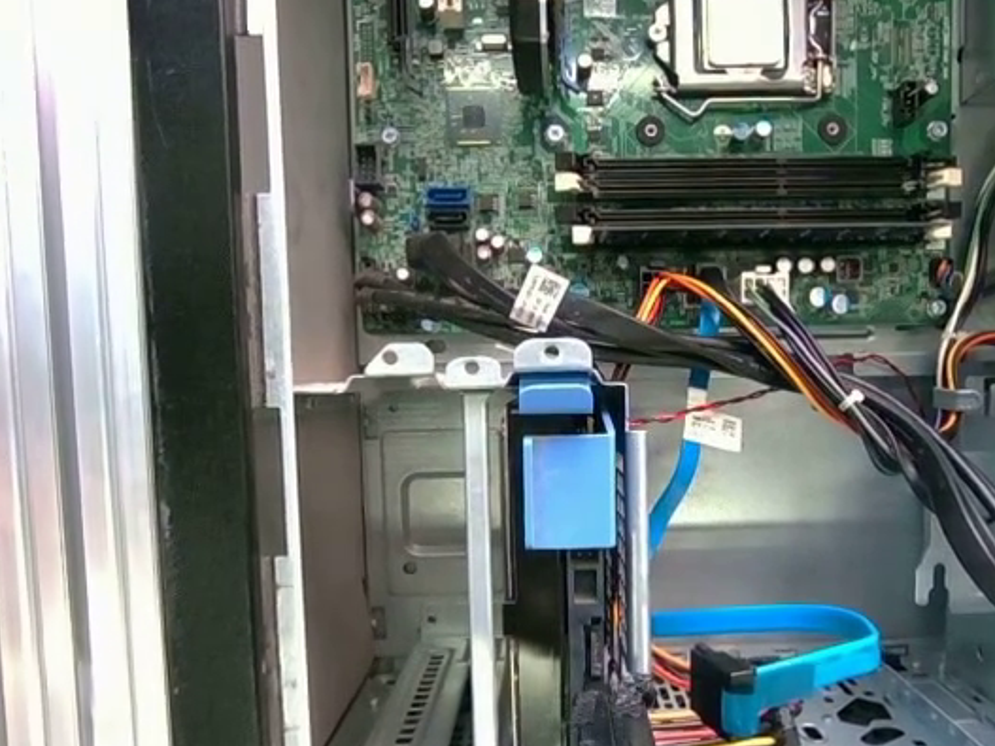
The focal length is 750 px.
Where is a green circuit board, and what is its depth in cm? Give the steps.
Location: (444, 116)
Edges: (357, 148), (950, 148)
Span in the image = 950 - 357 = 593 px
True span: about 23.9 cm
Distance from the camera = focal length * true span / span in the image = 750 * 23.9 / 593 = 30.2 cm
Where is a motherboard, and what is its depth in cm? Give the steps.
Location: (608, 129)
Edges: (355, 148), (950, 148)
Span in the image = 950 - 355 = 595 px
True span: about 24.0 cm
Distance from the camera = focal length * true span / span in the image = 750 * 24.0 / 595 = 30.3 cm
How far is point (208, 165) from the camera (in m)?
0.146
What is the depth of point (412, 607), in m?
0.326
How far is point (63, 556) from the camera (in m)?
0.326
